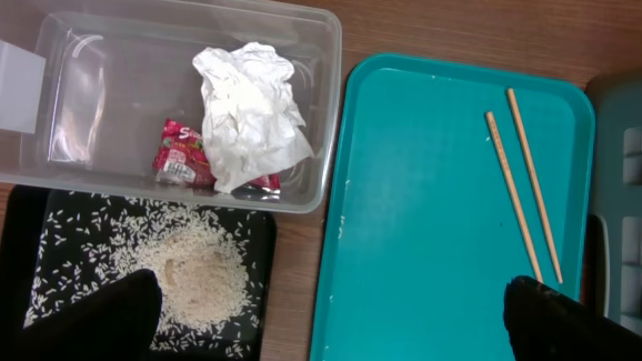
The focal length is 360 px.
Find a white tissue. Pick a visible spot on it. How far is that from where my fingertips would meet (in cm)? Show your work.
Where the fingertips would meet: at (330, 290), depth ≈ 9.5 cm
White tissue: at (256, 144), depth ≈ 37.5 cm
Ahead = object depth − fingertip depth = 37.5 − 9.5 = 28.0 cm
Right of the fingertips ≈ -8.1 cm
Down from the fingertips ≈ -5.2 cm
Total distance = √(ahead² + right² + down²) = √(28.0² + (-8.1)² + (-5.2)²) = 29.6 cm
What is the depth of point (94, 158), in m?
0.399
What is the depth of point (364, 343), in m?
0.410
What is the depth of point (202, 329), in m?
0.396
